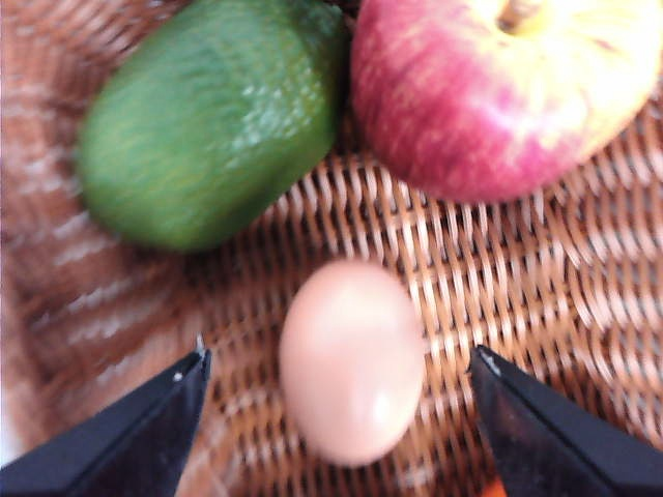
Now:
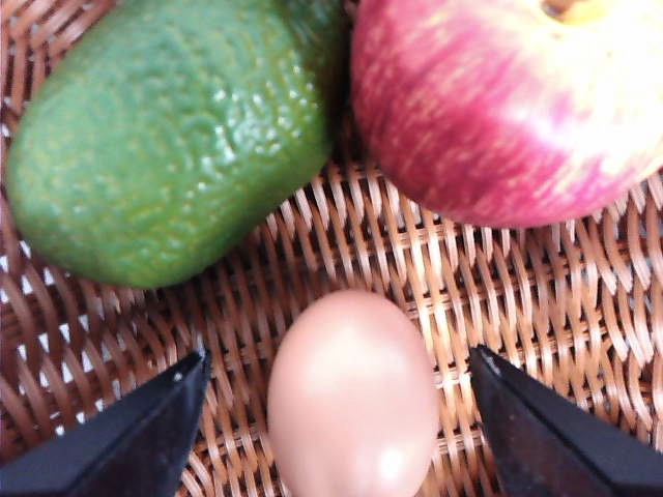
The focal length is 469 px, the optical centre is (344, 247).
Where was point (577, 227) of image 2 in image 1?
[545, 210]
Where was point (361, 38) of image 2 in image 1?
[357, 47]
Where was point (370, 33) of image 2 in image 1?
[364, 43]
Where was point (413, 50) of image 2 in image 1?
[396, 54]
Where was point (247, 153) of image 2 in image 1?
[268, 137]
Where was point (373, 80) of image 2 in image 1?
[367, 78]
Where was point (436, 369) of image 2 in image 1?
[424, 336]
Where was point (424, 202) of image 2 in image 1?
[409, 179]
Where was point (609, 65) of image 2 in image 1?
[541, 65]
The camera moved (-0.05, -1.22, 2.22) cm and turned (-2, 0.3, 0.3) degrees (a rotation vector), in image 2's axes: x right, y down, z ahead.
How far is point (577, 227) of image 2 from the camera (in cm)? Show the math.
Same point in image 1: (545, 210)
Lens distortion: small
With the camera's turn undone = (545, 210) rotated by (2, -0.3, -0.3) degrees = (543, 193)
Disparity in x = 543 − 577 = -34 px
Pixels from centre = 543 − 344 = 199 px
Depth = (focal length × move right − pixels from centre × move ahead) ÷ disparity = (469 × (-0.05) − 199 × 2.22) ÷ (-34) = (-23.45 − 441.78) ÷ (-34) = -465.23 ÷ (-34) = 13.7 cm
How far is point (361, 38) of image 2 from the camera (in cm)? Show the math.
Same point in image 1: (357, 47)
Lens distortion: small
With the camera's turn undone = (357, 47) rotated by (2, -0.3, -0.3) degrees = (354, 27)
Disparity in y = 27 − 38 = -11 px
Pixels from centre = 27 − 247 = -220 px
Depth = (focal length × move down − pixels from centre × move ahead) ÷ disparity = (469 × (-1.22) − (-220) × 2.22) ÷ (-11) = (-572.18 − (-488.4)) ÷ (-11) = -83.78 ÷ (-11) = 7.6 cm
